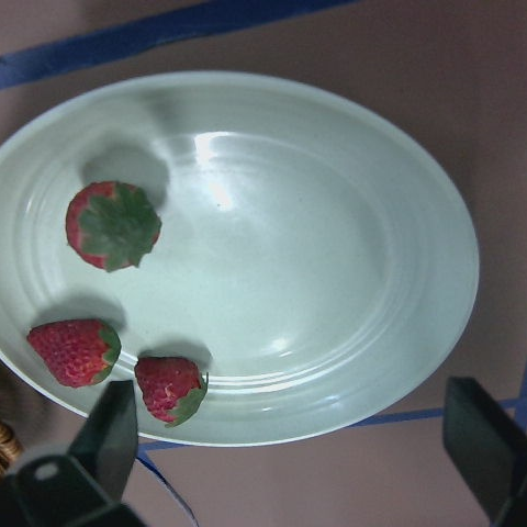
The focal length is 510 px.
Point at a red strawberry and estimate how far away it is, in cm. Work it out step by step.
Location: (79, 350)
Edges: (43, 358), (120, 344)
Apparent size = √((120 - 43)² + (358 - 344)²) = 78 px
Physical size ≈ 3.2 cm
Depth = focal length × physical size / apparent size = 510 × 3.2 / 78 = 20.9 cm
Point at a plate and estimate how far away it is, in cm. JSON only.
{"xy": [311, 269], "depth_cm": 21.2}
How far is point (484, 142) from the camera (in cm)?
17.8
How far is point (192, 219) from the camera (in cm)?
19.5
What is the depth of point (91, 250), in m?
0.172
